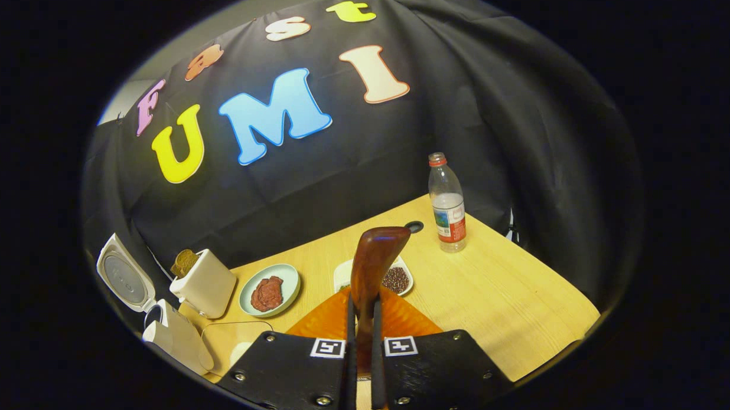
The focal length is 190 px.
farther from lens, the point at (446, 282) or the point at (348, 147) ... The point at (348, 147)
real distance the point at (293, 202) to the point at (442, 285) ... 52 centimeters
depth reading for the point at (442, 285) ... 28 centimeters
the point at (234, 303) z distance from camera ... 38 centimeters
